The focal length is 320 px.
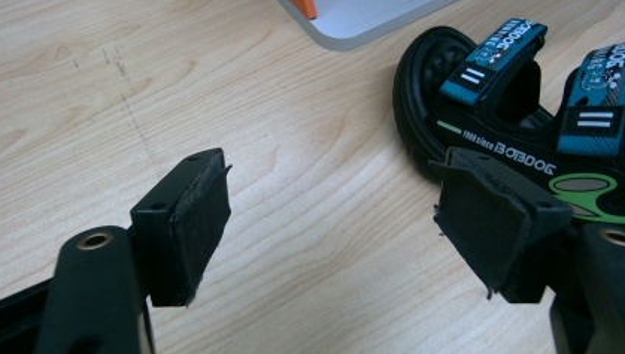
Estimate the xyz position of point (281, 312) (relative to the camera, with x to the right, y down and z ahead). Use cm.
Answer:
(-1.5, 6.7, 16.0)

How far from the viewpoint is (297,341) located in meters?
0.154

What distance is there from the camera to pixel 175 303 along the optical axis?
0.079 metres

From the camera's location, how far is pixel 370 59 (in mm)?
241

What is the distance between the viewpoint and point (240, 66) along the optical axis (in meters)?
0.233

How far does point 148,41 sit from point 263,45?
8.7 centimetres

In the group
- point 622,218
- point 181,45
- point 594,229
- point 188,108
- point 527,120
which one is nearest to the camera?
point 594,229

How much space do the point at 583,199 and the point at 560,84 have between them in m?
0.138

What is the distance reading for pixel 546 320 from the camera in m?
0.162

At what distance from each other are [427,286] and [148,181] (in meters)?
0.167

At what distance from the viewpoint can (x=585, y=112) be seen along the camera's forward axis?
0.424 ft

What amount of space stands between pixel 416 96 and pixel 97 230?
17.0 centimetres

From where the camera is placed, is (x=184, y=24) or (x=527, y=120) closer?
(x=527, y=120)

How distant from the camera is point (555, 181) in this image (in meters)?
0.145

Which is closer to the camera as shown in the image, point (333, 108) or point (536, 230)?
point (536, 230)

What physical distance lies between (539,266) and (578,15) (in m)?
0.307

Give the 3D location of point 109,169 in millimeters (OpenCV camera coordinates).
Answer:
(-122, -4, 192)

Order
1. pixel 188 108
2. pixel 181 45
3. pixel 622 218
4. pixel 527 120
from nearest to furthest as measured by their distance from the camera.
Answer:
pixel 622 218
pixel 527 120
pixel 188 108
pixel 181 45

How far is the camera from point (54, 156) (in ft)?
0.641

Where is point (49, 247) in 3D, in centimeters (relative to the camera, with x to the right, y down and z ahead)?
(-14.0, 3.7, 17.0)

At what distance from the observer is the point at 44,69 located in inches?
8.91

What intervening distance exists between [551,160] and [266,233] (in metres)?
0.141

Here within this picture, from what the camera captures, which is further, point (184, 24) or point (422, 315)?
point (184, 24)
